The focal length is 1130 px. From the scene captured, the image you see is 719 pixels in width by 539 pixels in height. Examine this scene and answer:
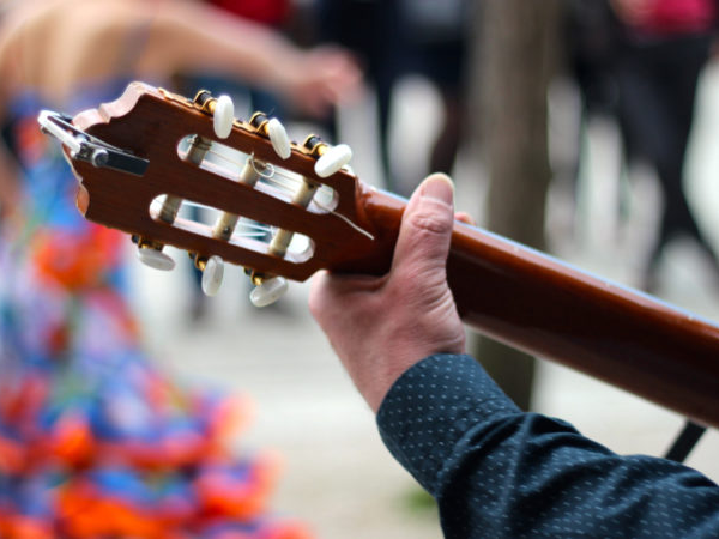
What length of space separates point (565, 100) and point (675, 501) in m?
5.92

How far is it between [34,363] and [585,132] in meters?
4.86

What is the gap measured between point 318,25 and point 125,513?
3922 mm

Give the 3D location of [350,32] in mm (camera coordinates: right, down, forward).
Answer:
(-49, -1285, 6156)

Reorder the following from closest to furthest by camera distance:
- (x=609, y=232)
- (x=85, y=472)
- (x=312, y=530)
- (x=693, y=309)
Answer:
(x=85, y=472) < (x=312, y=530) < (x=693, y=309) < (x=609, y=232)

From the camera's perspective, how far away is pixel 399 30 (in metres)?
6.12

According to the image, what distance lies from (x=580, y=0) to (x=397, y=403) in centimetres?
500

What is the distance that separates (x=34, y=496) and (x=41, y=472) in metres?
0.06

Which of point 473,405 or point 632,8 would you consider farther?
point 632,8

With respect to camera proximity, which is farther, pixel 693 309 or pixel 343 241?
pixel 693 309

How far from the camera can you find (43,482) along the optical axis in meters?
2.42

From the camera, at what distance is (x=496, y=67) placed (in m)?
3.03

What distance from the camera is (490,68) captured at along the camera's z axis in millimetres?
3070

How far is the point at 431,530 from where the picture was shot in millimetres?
3130

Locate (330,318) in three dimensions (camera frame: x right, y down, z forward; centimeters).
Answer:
(-3, 5, 117)

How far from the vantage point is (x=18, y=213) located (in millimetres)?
2830

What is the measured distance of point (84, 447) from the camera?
240 cm

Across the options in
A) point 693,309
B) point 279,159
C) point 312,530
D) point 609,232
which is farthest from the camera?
point 609,232

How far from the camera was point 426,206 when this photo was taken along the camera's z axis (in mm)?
1144

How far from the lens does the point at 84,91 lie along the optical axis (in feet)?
8.61

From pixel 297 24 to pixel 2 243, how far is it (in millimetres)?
2682

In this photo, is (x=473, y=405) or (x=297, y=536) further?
(x=297, y=536)

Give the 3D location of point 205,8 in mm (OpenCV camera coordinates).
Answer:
(-642, -1086, 4700)
